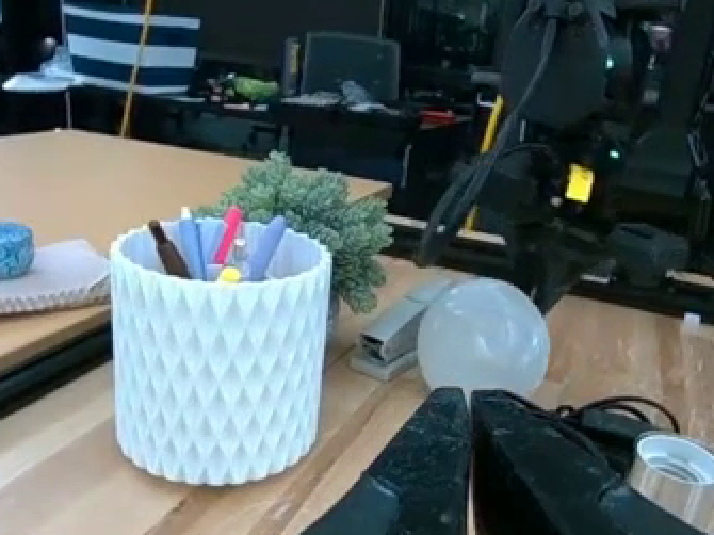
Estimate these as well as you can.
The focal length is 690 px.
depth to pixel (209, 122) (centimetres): 239
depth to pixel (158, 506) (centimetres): 36
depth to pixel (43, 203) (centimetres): 88
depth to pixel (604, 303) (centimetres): 72
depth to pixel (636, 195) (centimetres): 41
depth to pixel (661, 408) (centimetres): 50
